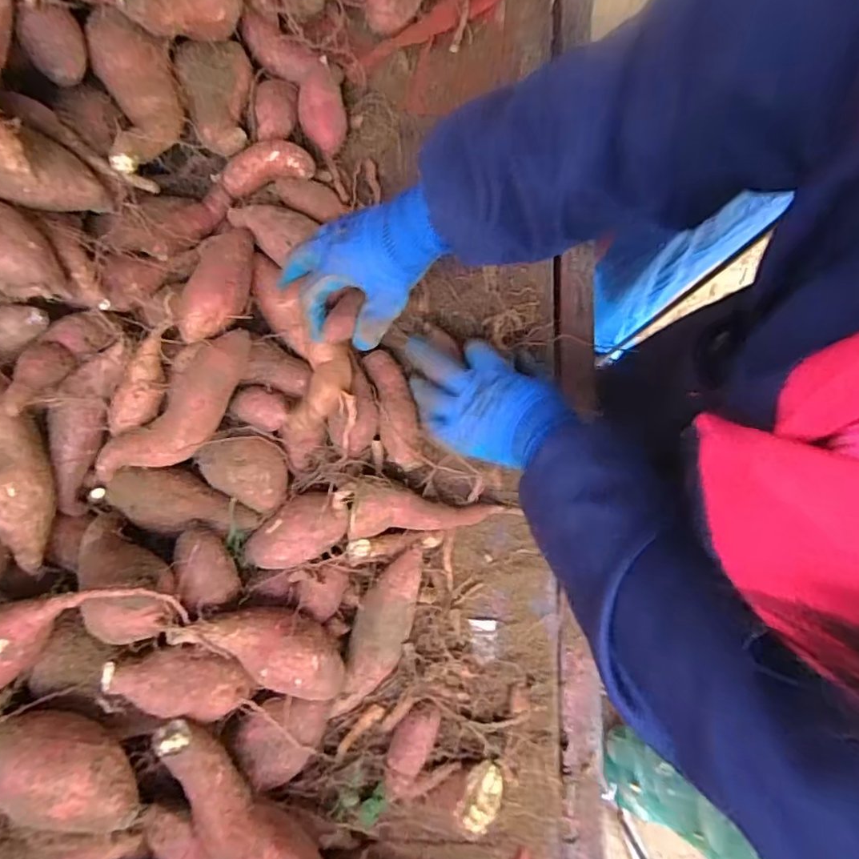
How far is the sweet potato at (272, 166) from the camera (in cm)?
55.9
